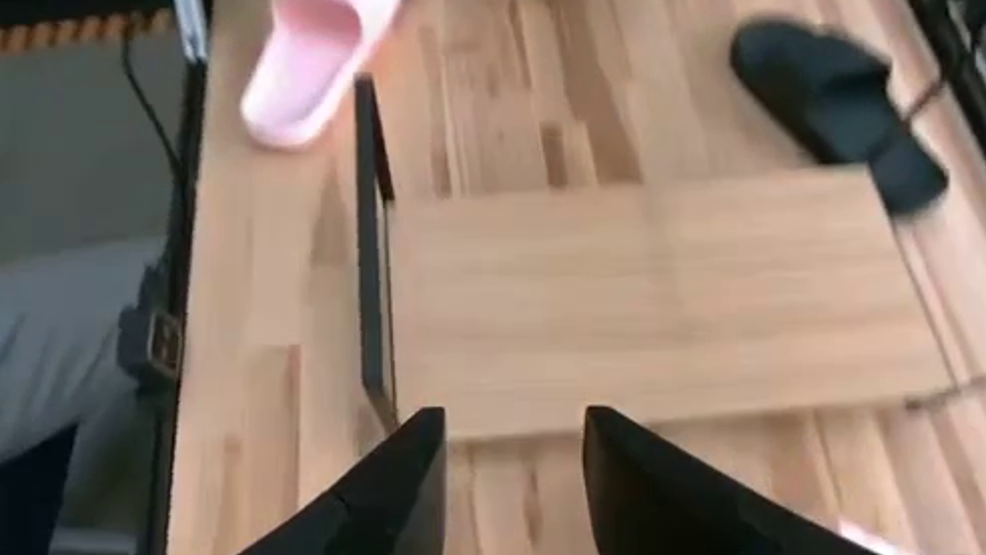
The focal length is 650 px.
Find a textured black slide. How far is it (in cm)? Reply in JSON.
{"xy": [812, 73], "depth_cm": 56.3}
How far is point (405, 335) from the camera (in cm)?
47.9
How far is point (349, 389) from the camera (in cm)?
51.1
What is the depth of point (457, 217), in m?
0.517
